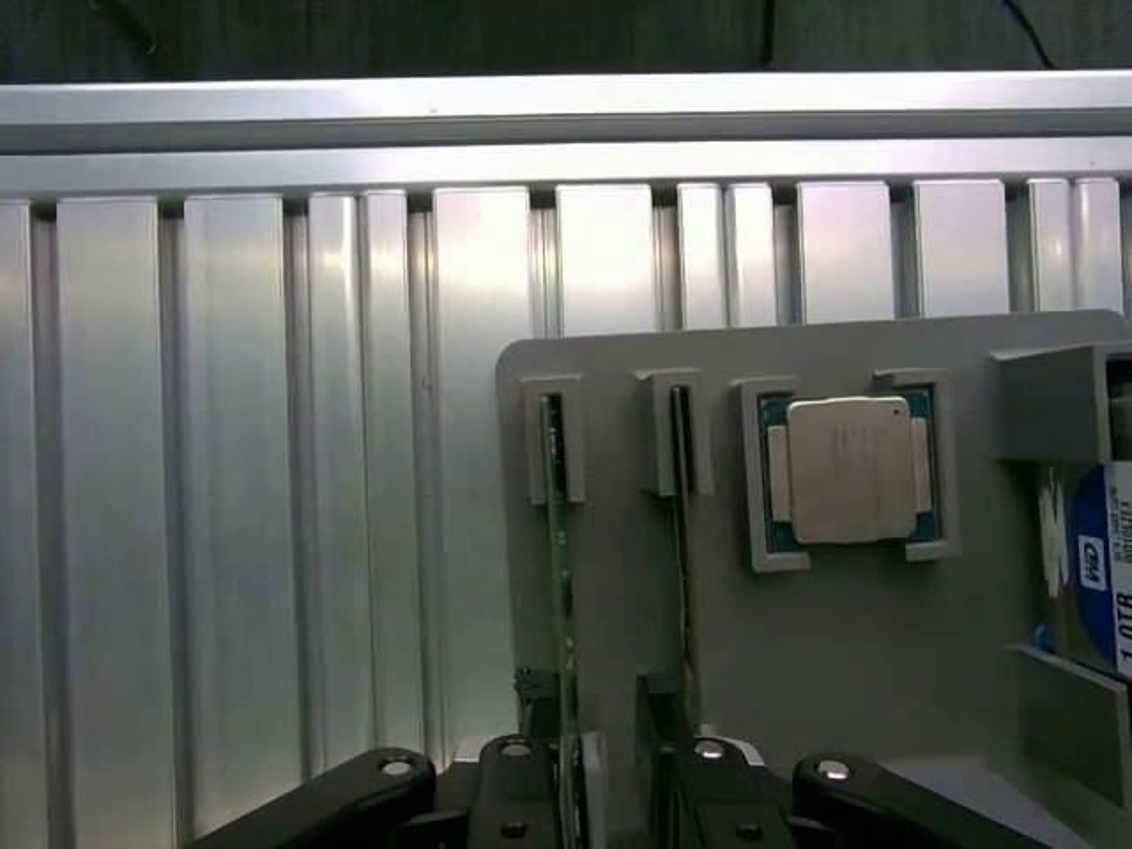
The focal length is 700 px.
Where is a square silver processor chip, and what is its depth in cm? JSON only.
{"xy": [853, 469], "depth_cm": 20.6}
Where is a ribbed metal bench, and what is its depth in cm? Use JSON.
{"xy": [267, 531], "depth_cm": 22.0}
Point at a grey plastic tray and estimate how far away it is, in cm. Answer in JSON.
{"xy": [832, 657], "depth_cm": 22.0}
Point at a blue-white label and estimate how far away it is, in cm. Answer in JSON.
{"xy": [1086, 577], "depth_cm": 19.9}
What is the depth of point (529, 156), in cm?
22.7
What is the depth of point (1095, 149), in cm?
23.3
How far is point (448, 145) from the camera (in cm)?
23.0
